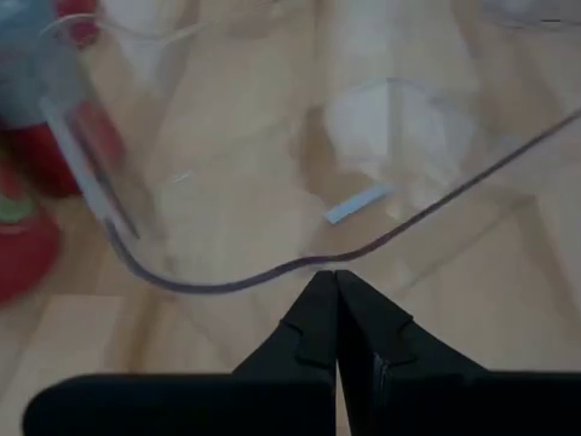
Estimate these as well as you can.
> Pick the farther one: the surface at column 101, row 24 or the surface at column 527, row 275.
the surface at column 101, row 24
> Relative to the surface at column 39, row 141, how far back does the surface at column 398, row 74 sit (inches)?
roughly 4.1 in
> Depth estimate for the surface at column 58, row 284, please. Give it in inches.
roughly 8.7 in
> How far is the surface at column 483, row 194 from the surface at column 39, row 141 (inches)?
roughly 10.4 in
> Please report the distance between the lens and the surface at column 22, row 58. Give it in inches.
roughly 7.5 in
> What's the spatial distance between the surface at column 398, row 74 and the surface at column 22, row 58 (inches)?
roughly 10.3 in
> What distance separates the surface at column 483, row 194 from the camera (inches)?
roughly 9.5 in
